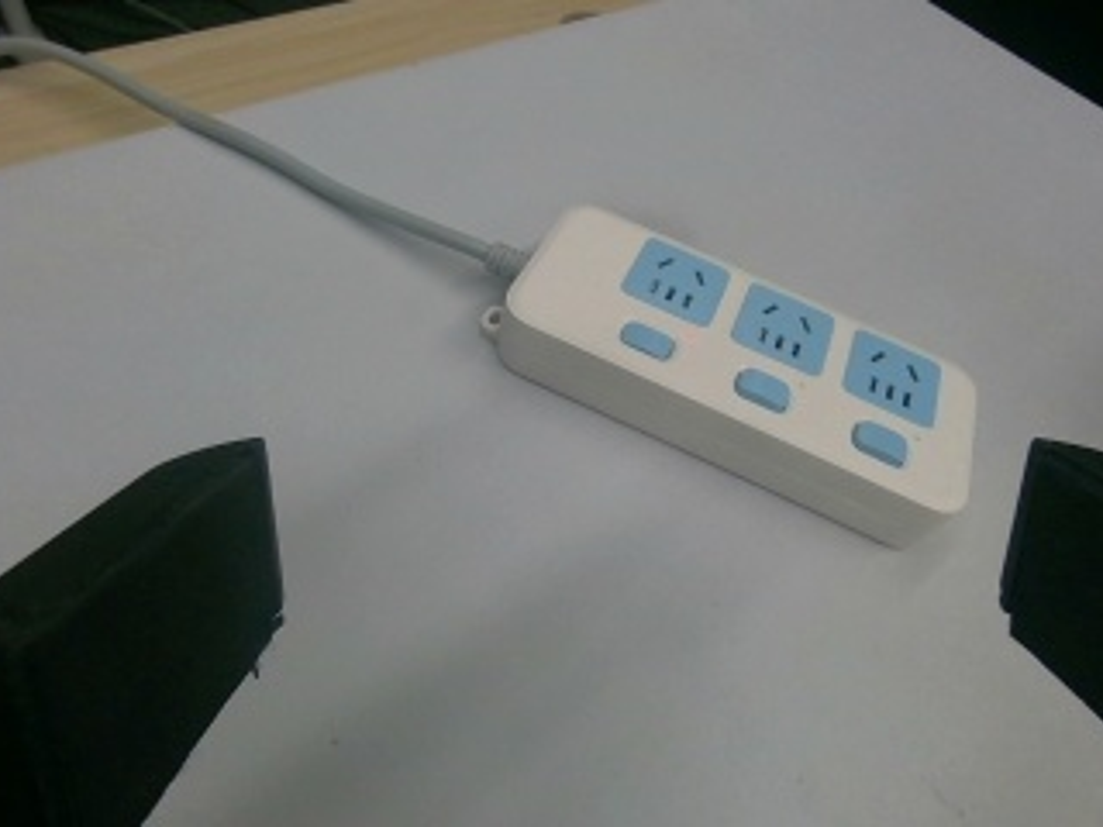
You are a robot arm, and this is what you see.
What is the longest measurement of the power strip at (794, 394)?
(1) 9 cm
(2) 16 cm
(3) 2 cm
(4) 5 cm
2
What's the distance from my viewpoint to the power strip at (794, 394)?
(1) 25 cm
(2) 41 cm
1
